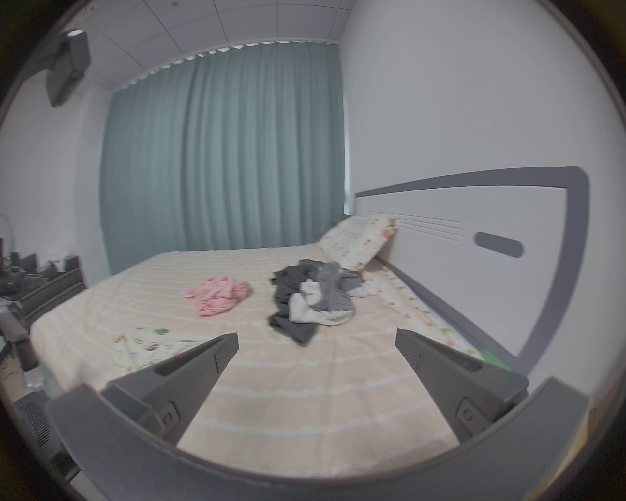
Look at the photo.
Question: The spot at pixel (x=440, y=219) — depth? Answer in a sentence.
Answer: Measured from the camera, the spot at pixel (x=440, y=219) is 52 cm away.

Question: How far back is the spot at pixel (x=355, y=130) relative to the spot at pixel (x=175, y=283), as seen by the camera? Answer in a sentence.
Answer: The distance from the camera to the spot at pixel (x=355, y=130) minus the distance to the spot at pixel (x=175, y=283) comes out to 59 cm.

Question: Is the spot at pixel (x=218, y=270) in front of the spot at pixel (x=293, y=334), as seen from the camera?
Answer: No.

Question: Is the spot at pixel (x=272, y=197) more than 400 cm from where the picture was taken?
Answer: No.

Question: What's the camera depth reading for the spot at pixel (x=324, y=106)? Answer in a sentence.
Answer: The range from the camera to the spot at pixel (x=324, y=106) is 148 cm.

